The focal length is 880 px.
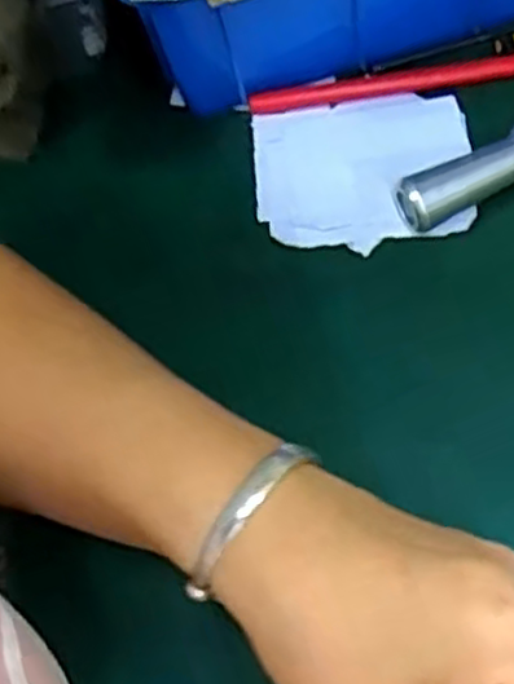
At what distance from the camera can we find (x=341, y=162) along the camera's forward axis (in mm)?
382

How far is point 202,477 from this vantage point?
0.241m

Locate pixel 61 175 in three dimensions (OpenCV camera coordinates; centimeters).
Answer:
(-8.4, -7.3, 41.0)

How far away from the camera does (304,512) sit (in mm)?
232

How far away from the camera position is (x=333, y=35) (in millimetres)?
387

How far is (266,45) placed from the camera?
38.7 cm

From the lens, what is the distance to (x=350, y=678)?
8.56 inches

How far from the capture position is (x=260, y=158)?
0.391 metres

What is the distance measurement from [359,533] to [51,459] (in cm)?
8.8

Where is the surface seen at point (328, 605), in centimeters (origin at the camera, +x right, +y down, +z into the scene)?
(1.8, 6.6, 21.8)

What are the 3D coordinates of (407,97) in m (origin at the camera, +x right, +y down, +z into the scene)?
(0.067, -0.108, 0.390)

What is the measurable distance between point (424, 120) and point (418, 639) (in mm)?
241

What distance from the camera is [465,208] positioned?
35.9cm

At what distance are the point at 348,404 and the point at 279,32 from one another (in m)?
0.162

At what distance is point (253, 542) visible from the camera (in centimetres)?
22.7

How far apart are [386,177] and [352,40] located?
0.065m
